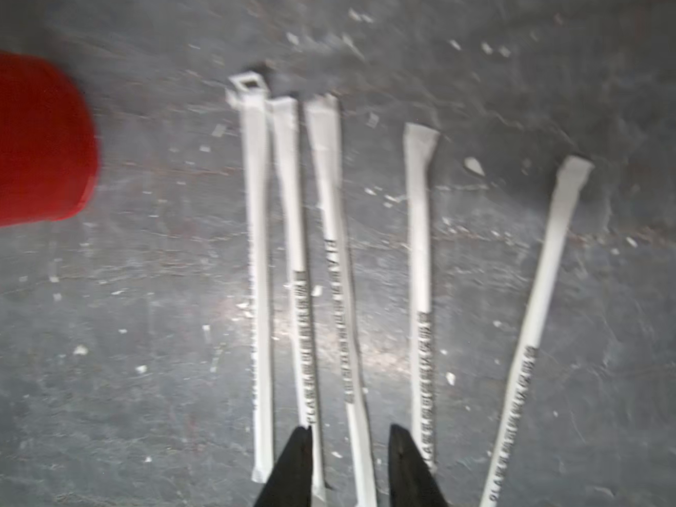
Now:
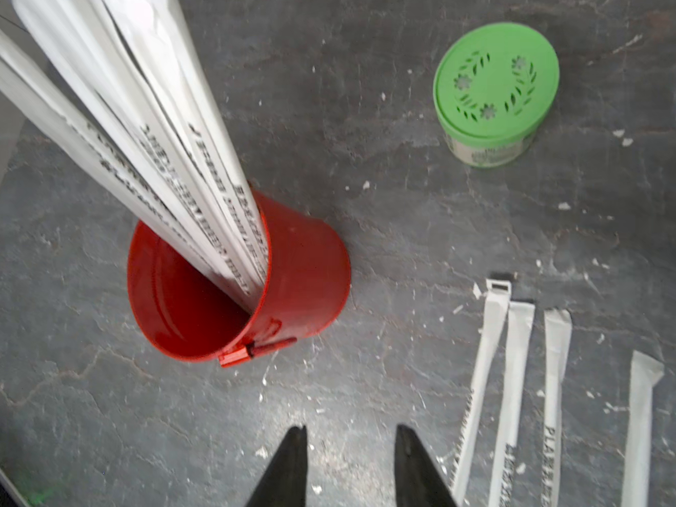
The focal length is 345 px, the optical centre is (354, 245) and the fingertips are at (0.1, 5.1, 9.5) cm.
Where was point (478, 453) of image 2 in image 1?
[274, 288]
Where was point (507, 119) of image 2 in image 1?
out of view
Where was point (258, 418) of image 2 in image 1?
[63, 317]
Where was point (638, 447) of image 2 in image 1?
[416, 234]
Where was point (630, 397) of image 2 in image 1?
[407, 181]
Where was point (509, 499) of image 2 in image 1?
[306, 324]
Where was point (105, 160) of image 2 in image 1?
out of view
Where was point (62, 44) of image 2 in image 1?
out of view
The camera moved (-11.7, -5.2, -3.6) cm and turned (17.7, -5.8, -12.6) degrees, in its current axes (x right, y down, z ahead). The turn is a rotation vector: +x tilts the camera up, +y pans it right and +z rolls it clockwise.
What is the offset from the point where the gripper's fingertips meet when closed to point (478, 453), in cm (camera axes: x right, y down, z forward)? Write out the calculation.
Match in image 1: (274, 288)
Lens distortion: small
With the camera's turn undone = (274, 288) rotated by (-17.7, 5.8, 12.6) degrees = (285, 385)
Disparity in x = 285 - 478 = -193 px
Pixels from centre = 285 - 354 = -69 px
Depth = (focal length * move right - pixels from centre * move ahead) / disparity = (345 * (-11.7) - (-69) * (-3.6)) / (-193) = (-4036.5 - 248.4) / (-193) = -4284.9 / (-193) = 22.2 cm
Right of the camera ≈ 8.0 cm
Down from the camera ≈ 12.5 cm
From the fingertips = (right, down, depth) - fingertips = (8.0, 12.5, 22.2) - (0.1, 5.1, 9.5) = (7.9, 7.4, 12.7) cm
Would closing now pinch that exact spot? no
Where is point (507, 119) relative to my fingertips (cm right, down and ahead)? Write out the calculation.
Match in image 1: out of view, so can't triangulate
Depth ≈ 19.5 cm
Right of the camera ≈ 8.7 cm
Down from the camera ≈ -6.7 cm
From the fingertips = (right, down, depth) - fingertips = (8.7, -6.7, 19.5) - (0.1, 5.1, 9.5) = (8.6, -11.8, 10.0) cm
Would closing now pinch that exact spot? no
